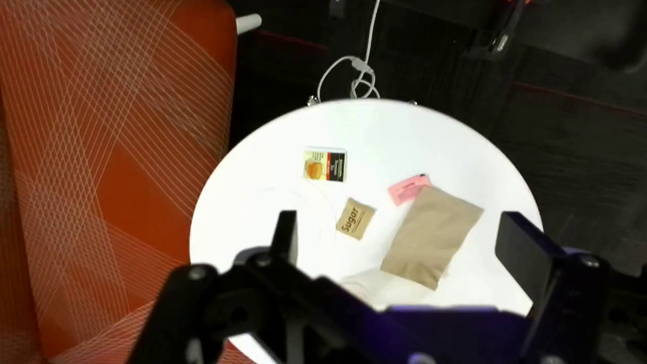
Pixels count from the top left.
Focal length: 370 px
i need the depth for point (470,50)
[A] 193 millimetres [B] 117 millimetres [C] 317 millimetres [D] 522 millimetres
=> D
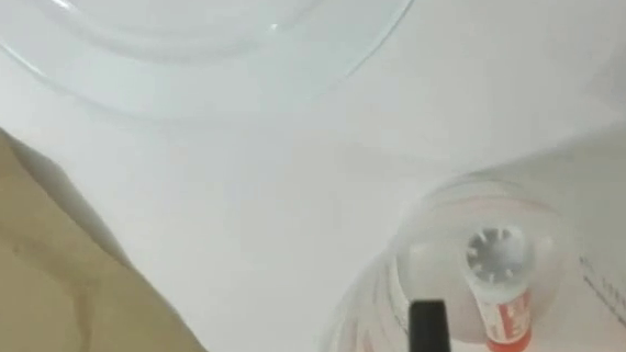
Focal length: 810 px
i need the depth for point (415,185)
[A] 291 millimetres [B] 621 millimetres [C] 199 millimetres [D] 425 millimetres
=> A
